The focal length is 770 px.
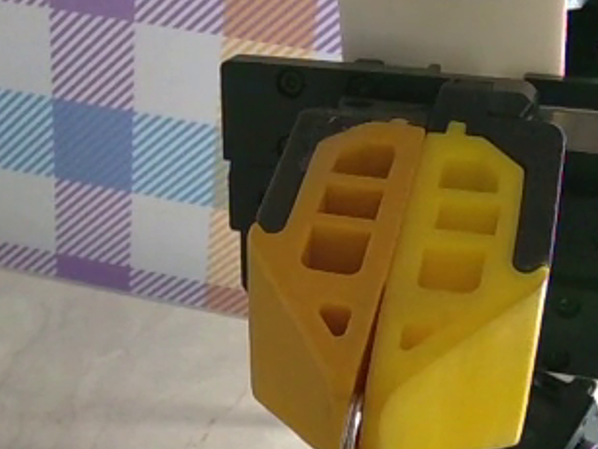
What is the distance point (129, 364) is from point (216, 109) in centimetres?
26.7

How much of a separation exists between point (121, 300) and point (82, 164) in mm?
161

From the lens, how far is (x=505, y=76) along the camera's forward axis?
177 millimetres

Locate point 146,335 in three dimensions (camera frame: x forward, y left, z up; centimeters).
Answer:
(70.5, 14.0, -10.3)

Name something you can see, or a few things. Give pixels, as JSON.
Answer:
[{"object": "keyring", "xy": [346, 438]}]

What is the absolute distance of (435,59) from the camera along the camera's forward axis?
178 mm

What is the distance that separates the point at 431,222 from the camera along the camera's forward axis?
12.8 cm

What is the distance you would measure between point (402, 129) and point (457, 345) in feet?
0.170

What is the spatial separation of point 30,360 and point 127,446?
0.140m

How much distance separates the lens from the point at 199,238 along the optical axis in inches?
32.49

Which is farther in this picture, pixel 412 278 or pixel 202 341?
pixel 202 341

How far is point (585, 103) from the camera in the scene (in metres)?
0.166

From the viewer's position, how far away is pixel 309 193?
0.444ft

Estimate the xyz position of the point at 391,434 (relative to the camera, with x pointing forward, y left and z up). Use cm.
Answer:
(10.8, -1.3, -3.0)

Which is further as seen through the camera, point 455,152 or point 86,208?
point 86,208

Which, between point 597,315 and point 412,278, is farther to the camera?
point 597,315

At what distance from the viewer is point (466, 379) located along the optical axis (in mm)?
113

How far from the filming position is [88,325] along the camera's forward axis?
0.712 metres
